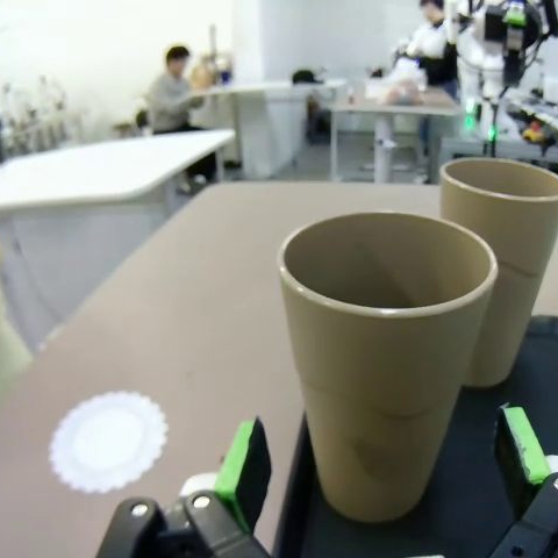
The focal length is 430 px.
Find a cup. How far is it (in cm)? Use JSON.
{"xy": [387, 290], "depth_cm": 21.7}
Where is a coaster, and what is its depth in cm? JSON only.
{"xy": [108, 441], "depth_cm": 26.7}
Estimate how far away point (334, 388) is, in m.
0.158
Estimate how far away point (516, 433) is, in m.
0.111
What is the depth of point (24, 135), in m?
3.981
